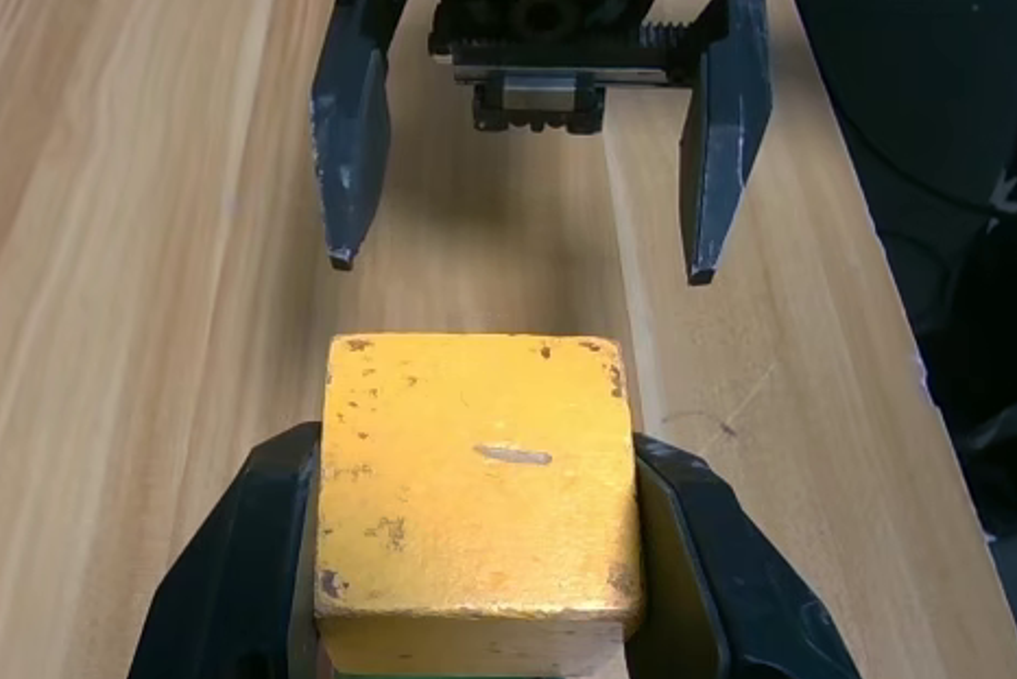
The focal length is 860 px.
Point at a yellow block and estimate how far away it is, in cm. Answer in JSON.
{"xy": [479, 544], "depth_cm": 10.0}
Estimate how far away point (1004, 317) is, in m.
0.90
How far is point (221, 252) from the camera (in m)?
0.30
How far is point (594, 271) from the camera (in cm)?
29.1
